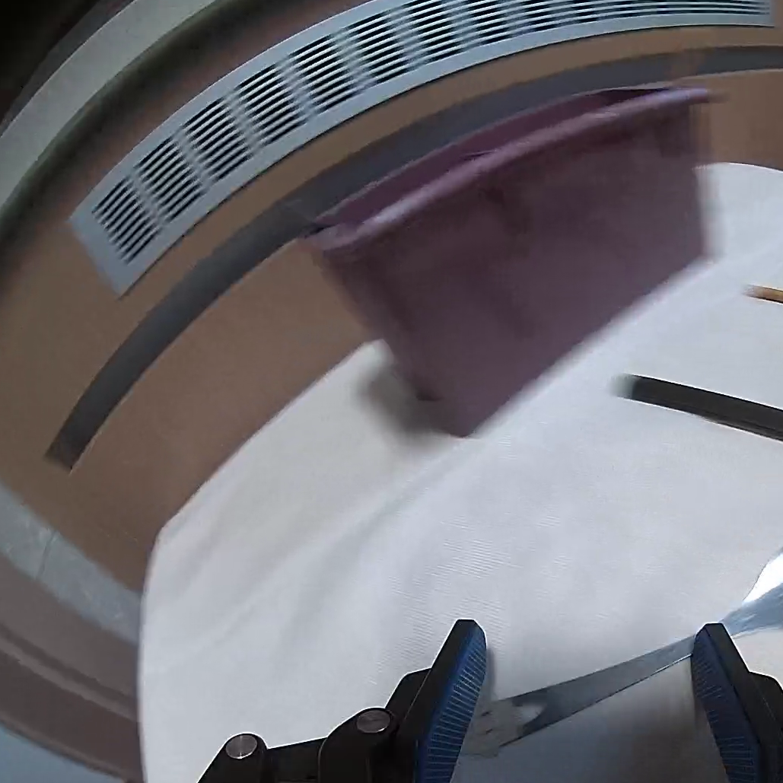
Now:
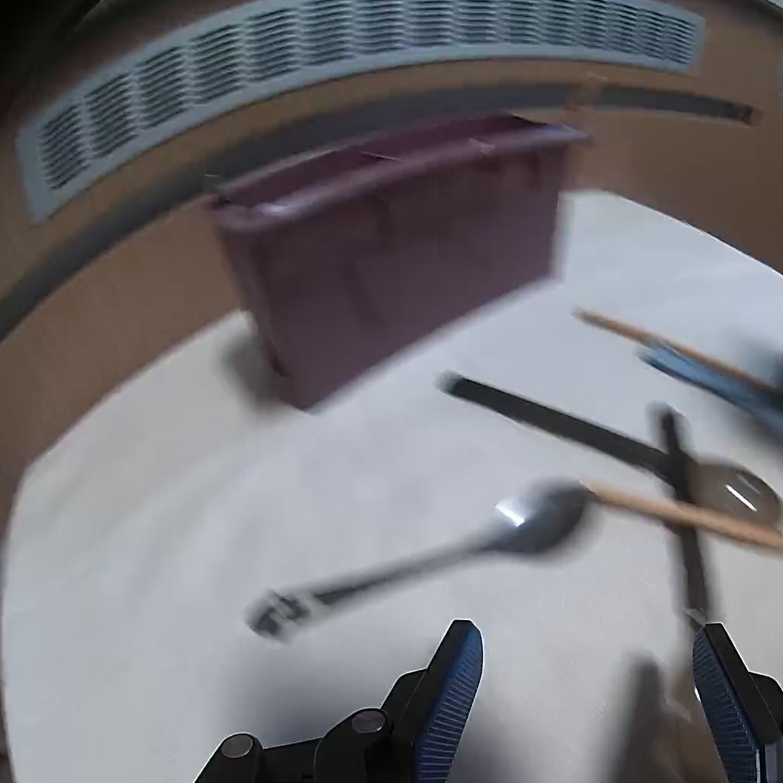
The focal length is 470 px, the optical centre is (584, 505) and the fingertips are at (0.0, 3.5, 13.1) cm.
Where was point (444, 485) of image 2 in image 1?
[641, 504]
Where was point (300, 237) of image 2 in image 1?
[415, 246]
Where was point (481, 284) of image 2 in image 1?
[636, 274]
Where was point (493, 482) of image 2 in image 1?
[698, 499]
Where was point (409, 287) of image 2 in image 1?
[557, 285]
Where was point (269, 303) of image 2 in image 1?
[397, 326]
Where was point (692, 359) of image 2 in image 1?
out of view
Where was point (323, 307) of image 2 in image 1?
[462, 320]
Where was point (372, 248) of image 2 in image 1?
[504, 248]
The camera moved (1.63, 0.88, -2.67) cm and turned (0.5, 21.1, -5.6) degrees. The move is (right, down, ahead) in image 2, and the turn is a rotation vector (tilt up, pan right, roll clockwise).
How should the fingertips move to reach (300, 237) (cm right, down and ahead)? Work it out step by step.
Same point in image 1: (415, 246)
Lens distortion: too large to triangulate
Depth by eye ≈ 13.1 cm
Right of the camera ≈ -10.7 cm
Down from the camera ≈ -10.1 cm
From the fingertips = (right, down, depth) - fingertips = (-10.7, -10.1, 13.1) - (0.0, 3.5, 13.1) = (-10.7, -13.6, 0.0) cm
Would closing now pinch that exact spot? no
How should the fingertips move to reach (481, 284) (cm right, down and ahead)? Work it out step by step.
Same point in image 1: (636, 274)
Lens distortion: too large to triangulate
Depth by eye ≈ 23.2 cm
Right of the camera ≈ -5.7 cm
Down from the camera ≈ -12.1 cm
From the fingertips = (right, down, depth) - fingertips = (-5.7, -12.1, 23.2) - (0.0, 3.5, 13.1) = (-5.7, -15.6, 10.1) cm
Would closing now pinch that exact spot? no
